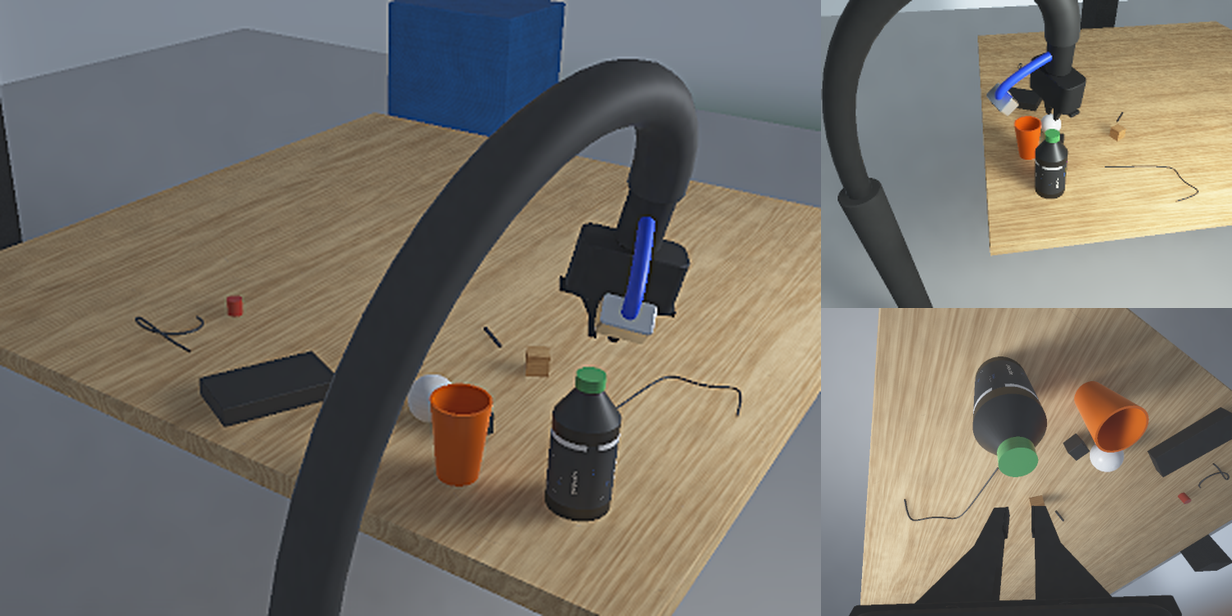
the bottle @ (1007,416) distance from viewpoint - 15.7 cm.
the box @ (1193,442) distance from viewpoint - 37.3 cm.
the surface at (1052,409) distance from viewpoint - 29.9 cm.
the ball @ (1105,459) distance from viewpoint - 32.4 cm.
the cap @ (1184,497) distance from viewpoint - 54.2 cm.
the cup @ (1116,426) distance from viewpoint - 26.6 cm.
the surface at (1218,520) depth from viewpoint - 75.7 cm.
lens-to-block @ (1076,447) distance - 32.3 cm.
